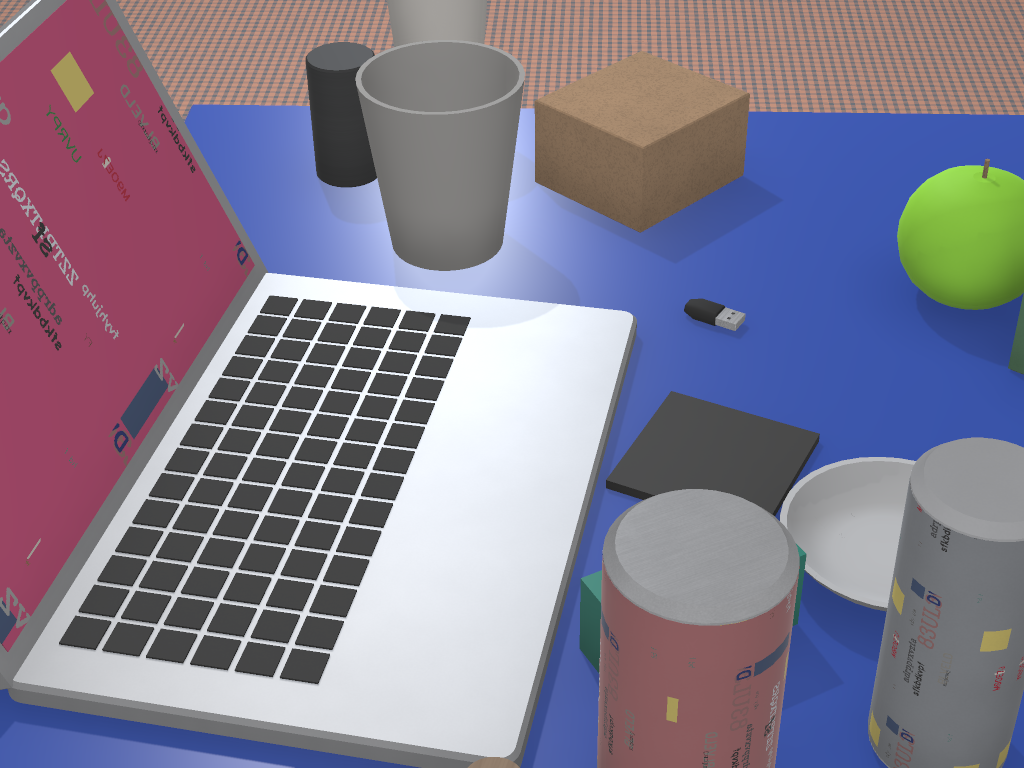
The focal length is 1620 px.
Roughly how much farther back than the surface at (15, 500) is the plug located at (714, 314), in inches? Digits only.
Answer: 7.4
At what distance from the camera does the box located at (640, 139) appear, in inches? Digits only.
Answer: 35.9
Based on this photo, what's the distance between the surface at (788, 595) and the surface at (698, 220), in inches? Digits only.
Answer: 17.8
